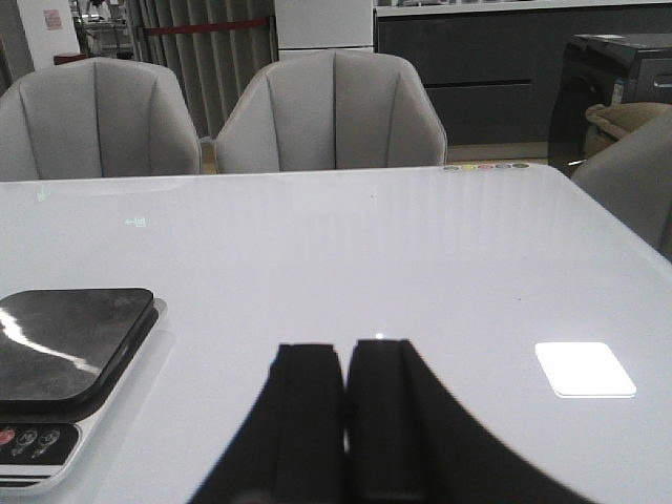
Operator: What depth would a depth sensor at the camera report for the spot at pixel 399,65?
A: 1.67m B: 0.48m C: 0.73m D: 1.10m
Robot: D: 1.10m
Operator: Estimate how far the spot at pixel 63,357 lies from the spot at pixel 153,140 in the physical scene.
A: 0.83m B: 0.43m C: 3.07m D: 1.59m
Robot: A: 0.83m
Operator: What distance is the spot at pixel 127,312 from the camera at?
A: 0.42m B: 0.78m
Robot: A: 0.42m
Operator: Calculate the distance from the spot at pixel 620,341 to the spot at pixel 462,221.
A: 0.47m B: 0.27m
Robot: B: 0.27m
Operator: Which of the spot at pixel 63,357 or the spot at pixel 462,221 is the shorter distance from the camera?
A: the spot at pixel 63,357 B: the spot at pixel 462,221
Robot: A: the spot at pixel 63,357
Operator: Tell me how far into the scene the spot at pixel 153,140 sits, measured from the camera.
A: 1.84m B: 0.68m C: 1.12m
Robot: C: 1.12m
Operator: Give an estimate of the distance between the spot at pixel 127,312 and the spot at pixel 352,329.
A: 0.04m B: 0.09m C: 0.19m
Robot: C: 0.19m
